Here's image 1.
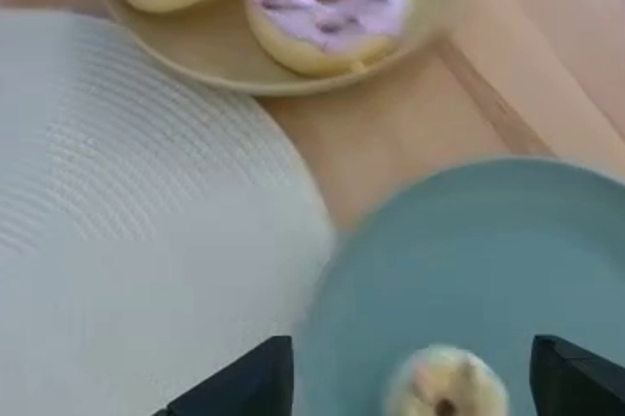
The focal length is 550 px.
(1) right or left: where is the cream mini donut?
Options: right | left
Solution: right
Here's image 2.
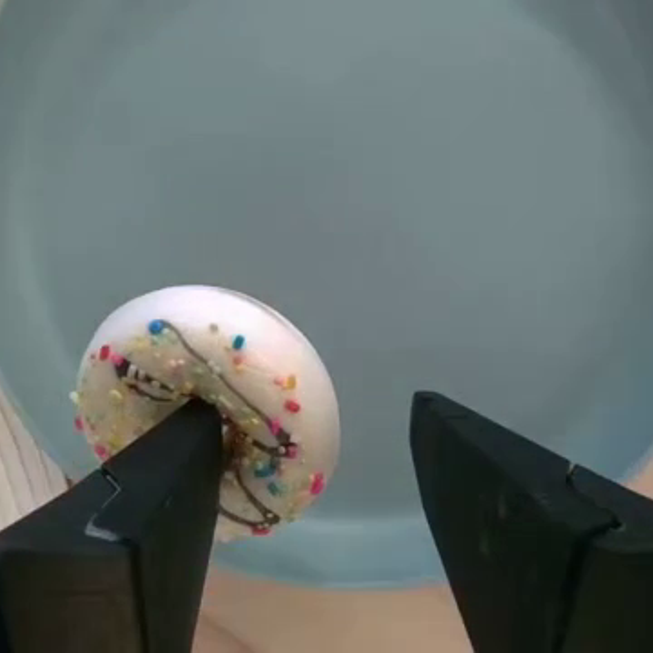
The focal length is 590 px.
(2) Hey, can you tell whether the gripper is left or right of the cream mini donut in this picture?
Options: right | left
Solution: right
